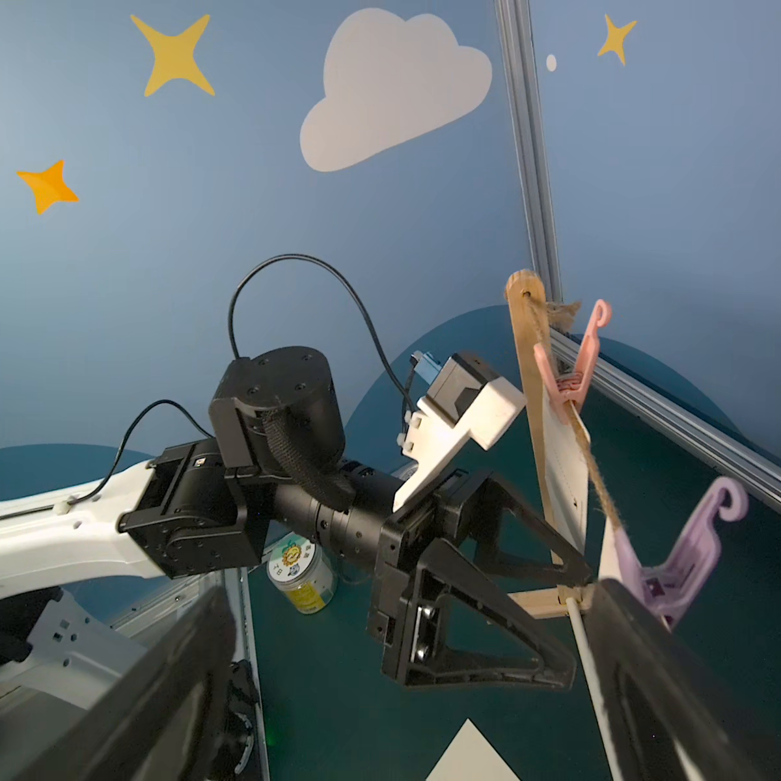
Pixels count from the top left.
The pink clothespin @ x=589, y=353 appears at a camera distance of 23.9 centimeters.
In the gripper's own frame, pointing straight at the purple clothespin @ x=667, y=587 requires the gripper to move down.
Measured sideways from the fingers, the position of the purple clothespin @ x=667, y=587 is 9.5 centimeters right.
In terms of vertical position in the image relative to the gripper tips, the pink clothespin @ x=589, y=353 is further up.
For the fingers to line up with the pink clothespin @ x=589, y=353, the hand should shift 10.1 centimeters right.
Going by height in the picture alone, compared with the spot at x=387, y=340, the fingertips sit lower.
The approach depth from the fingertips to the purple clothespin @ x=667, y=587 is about 4.6 centimeters.
